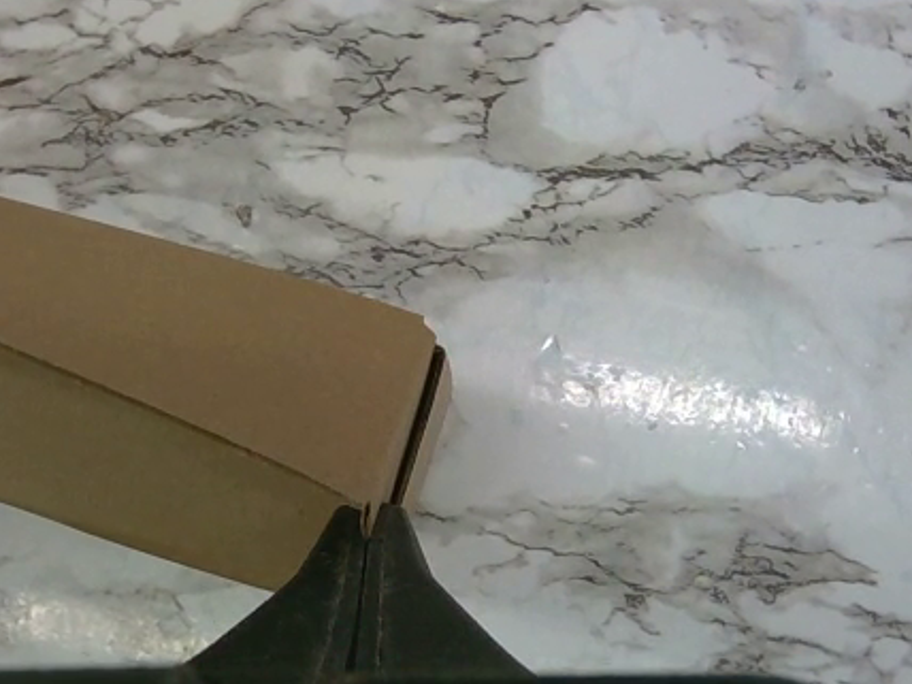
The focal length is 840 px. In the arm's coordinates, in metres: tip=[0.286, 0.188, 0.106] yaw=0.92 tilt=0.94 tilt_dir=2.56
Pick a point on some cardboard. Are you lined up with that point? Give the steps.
Cardboard: pixel (180, 403)
Going straight down, the gripper lands at: (415, 509)
Gap right in the image ≈ -0.037 m
Gap up in the image ≈ 0.024 m
Image right, in the arm's axes = (cos(yaw), sin(yaw)) = (cos(0.92), sin(0.92)) = (0.606, 0.796)
Image up, in the arm's axes = (-sin(yaw), cos(yaw)) = (-0.796, 0.606)
Move = gap right × image right + gap up × image up = -0.037 × (0.606, 0.796) + 0.024 × (-0.796, 0.606) = (-0.042, -0.015) m
Goal = tip + move = (0.286, 0.188) + (-0.042, -0.015) = (0.244, 0.173) m
Length of the move = √((-0.042)² + (-0.015)²) = 0.045 m
Lined up (within 0.02 m)? 0.045 ≥ 0.02, so no
